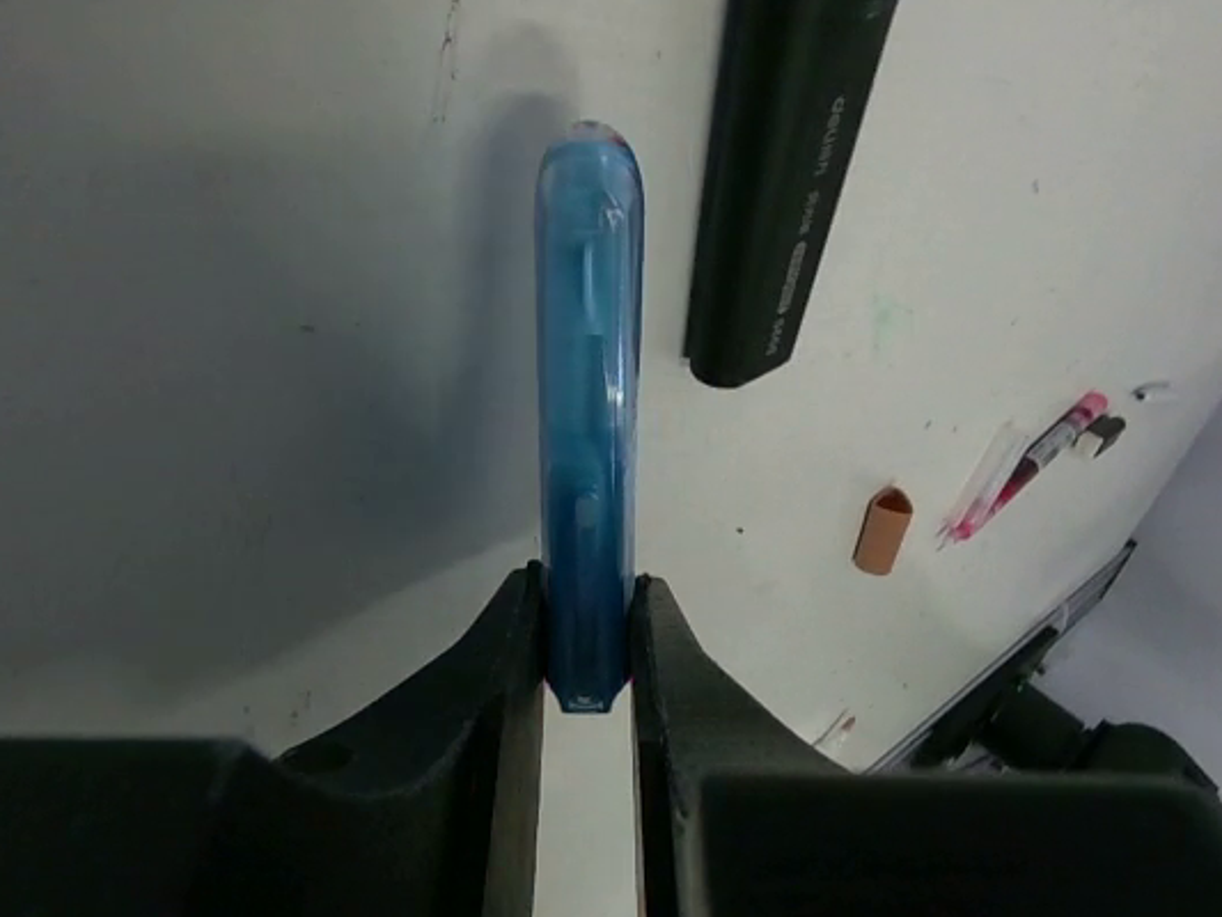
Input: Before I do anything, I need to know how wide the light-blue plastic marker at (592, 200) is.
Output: Approx. 12 millimetres
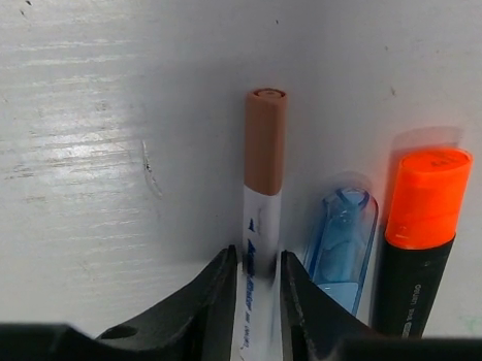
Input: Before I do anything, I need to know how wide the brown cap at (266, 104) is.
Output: Approx. 12 millimetres
